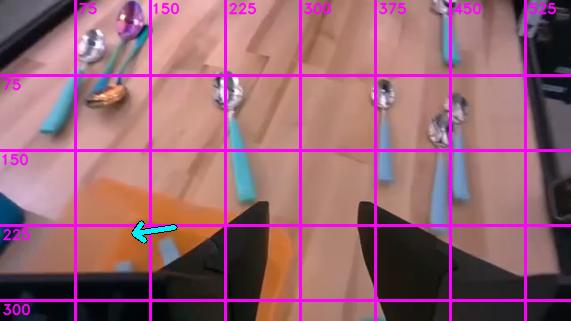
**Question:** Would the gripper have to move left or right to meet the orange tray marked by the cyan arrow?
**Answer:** left

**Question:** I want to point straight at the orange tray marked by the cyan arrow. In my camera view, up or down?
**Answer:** down

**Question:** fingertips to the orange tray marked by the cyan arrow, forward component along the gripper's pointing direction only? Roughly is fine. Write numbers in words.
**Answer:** six inches

